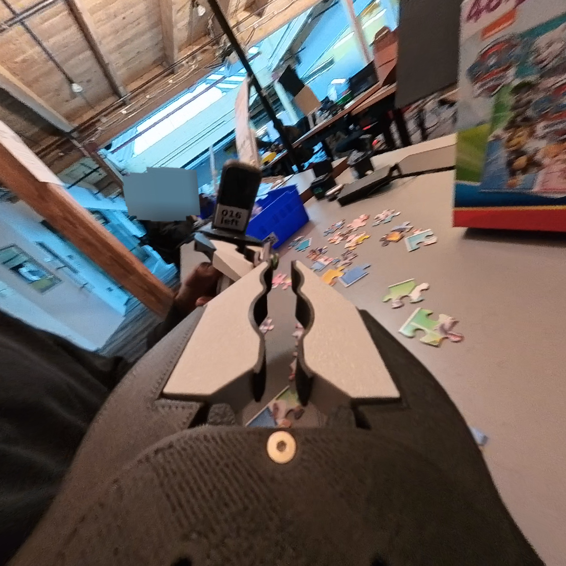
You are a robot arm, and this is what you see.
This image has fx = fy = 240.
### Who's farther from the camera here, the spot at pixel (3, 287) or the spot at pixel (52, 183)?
spot at pixel (3, 287)

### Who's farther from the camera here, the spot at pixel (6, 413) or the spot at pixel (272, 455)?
spot at pixel (6, 413)

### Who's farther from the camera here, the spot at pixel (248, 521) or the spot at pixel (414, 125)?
spot at pixel (414, 125)

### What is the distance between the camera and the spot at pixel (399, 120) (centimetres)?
214

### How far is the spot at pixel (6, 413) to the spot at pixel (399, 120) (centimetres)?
281

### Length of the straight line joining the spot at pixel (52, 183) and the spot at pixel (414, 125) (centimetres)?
421

